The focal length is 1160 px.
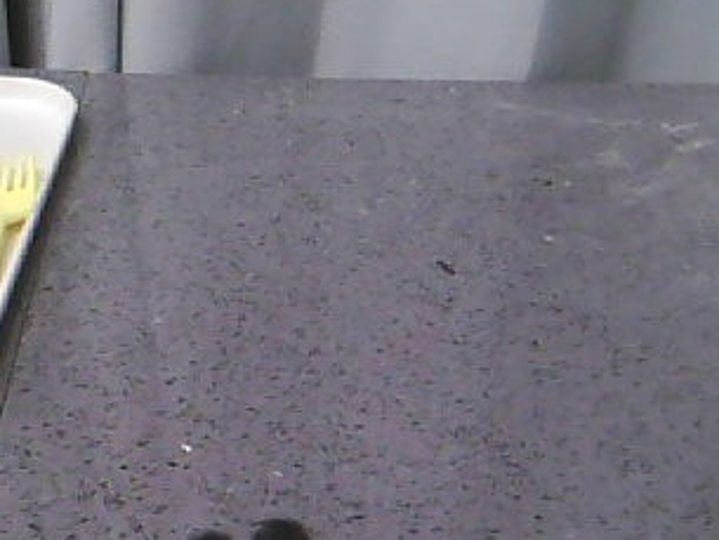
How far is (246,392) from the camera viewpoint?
0.408 metres

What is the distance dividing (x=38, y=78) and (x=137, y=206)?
149 millimetres

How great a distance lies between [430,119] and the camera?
61.2 cm

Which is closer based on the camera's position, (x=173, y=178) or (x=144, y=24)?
(x=173, y=178)

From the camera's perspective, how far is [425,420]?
40.6 centimetres

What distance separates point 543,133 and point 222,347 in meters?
0.248

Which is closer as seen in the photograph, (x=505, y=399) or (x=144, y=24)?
(x=505, y=399)

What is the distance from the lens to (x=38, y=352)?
415mm

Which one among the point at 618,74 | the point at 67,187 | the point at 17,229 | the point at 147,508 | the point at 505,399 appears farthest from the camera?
the point at 618,74

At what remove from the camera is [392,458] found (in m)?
0.387

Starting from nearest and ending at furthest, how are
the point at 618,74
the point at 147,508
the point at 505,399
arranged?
1. the point at 147,508
2. the point at 505,399
3. the point at 618,74

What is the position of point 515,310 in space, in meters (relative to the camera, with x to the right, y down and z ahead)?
(0.061, 0.016, 0.469)

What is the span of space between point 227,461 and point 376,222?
6.68 inches

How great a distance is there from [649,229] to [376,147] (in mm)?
135

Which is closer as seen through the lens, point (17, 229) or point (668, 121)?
point (17, 229)

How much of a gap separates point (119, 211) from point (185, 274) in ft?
0.194

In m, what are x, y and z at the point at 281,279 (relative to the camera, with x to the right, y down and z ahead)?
(-0.032, 0.004, 0.472)

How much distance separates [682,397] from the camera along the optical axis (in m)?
0.431

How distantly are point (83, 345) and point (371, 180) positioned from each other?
0.181m

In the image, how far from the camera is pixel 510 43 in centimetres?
66.0

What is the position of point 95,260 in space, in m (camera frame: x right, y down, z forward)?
(-0.109, -0.004, 0.470)

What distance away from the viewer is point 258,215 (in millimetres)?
513

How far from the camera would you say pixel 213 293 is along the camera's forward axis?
1.505ft
